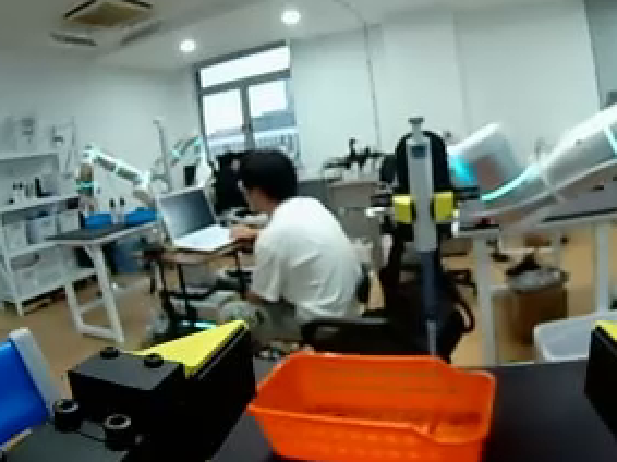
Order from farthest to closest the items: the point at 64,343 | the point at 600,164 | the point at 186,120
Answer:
the point at 186,120, the point at 64,343, the point at 600,164

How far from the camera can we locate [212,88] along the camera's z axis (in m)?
5.97

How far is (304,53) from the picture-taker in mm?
5447

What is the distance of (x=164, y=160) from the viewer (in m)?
3.17

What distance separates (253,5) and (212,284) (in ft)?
8.52

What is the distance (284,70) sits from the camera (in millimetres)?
5516

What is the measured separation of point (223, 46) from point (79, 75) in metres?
1.83

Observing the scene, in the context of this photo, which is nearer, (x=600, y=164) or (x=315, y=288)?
(x=600, y=164)

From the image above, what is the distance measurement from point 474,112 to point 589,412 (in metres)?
4.83

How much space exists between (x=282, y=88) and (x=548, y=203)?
17.249ft

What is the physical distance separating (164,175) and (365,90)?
2922mm

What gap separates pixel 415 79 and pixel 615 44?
240.2cm

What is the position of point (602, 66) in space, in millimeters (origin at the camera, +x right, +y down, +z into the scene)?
(3230, -1789, 4145)

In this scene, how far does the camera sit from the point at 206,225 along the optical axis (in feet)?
7.94

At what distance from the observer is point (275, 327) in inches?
76.67

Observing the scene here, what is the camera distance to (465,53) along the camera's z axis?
471.3cm

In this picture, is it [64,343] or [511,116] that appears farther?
[511,116]

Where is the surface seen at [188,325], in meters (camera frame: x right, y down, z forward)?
(-0.733, 0.576, 2.693)

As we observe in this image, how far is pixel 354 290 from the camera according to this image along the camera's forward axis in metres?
1.91

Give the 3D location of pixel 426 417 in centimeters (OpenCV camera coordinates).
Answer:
(15.0, 26.6, 59.9)

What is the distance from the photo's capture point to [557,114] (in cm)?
447.0

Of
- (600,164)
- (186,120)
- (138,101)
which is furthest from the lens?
(186,120)

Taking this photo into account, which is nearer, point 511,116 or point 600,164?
point 600,164
